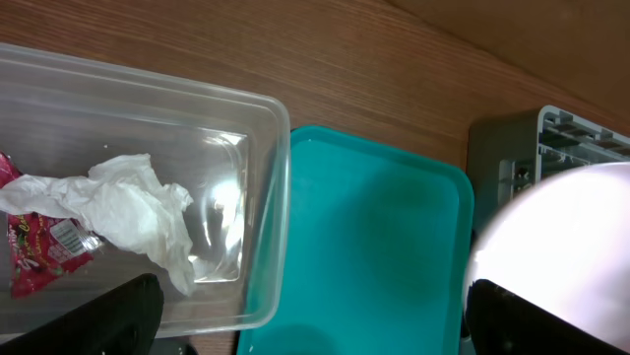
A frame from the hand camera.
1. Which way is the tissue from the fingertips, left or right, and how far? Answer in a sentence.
The lateral move that lines the hand up with the tissue is 15.9 centimeters to the left.
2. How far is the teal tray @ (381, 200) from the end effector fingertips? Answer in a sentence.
The gap between the jaw tips and the teal tray is about 33.5 centimeters.
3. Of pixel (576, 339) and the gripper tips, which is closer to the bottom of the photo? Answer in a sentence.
Pixel (576, 339) is closer to the bottom edge than the gripper tips.
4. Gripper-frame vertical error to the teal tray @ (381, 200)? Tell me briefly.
Move the gripper 13.8 centimeters down.
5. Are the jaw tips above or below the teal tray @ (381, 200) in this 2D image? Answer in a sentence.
In the 2D image, the jaw tips are below the teal tray @ (381, 200).
